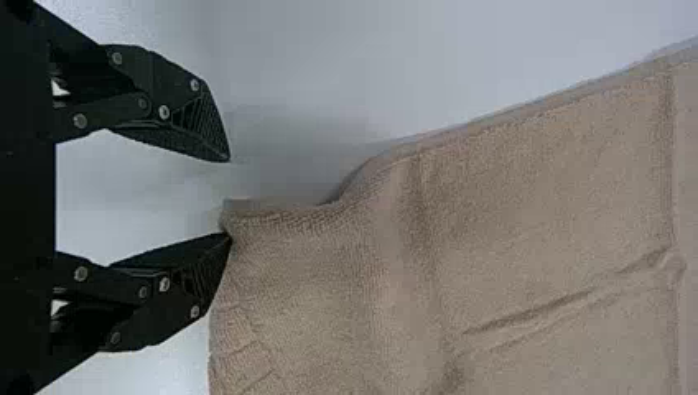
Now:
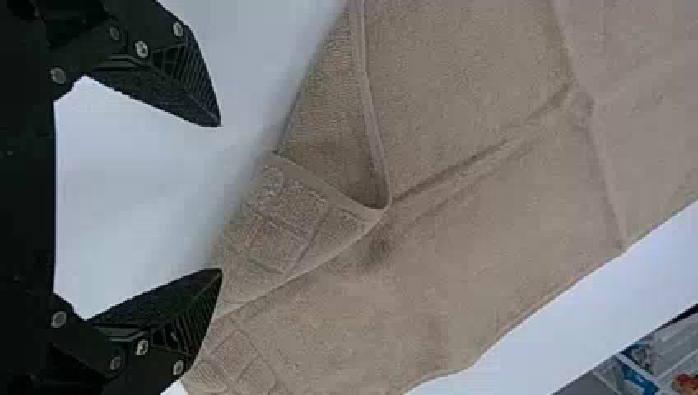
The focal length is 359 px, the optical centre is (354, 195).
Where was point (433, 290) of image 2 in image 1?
out of view
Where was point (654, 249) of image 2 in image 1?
out of view
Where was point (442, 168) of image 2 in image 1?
[526, 307]
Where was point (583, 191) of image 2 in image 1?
[657, 347]
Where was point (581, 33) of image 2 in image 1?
[692, 200]
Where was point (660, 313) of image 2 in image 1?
out of view
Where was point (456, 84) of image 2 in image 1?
[561, 232]
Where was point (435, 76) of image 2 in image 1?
[543, 223]
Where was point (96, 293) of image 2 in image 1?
out of view
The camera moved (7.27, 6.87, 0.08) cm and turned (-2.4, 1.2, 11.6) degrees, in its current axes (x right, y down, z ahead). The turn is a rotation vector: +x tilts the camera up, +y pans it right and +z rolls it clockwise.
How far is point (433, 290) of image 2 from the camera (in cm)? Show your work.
Same point in image 1: out of view, so can't triangulate
Depth ≈ 30.9 cm
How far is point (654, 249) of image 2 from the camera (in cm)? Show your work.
Same point in image 1: out of view, so can't triangulate
Depth ≈ 36.8 cm
